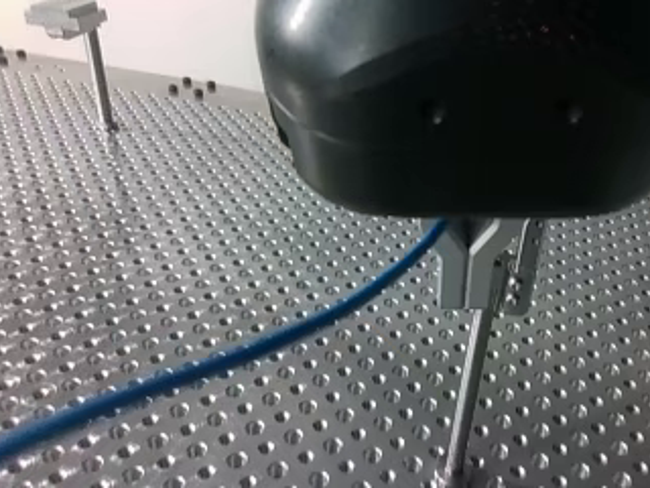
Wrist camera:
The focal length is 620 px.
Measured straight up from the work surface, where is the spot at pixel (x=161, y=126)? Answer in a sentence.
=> The spot at pixel (x=161, y=126) is 0.0 cm above the work surface.
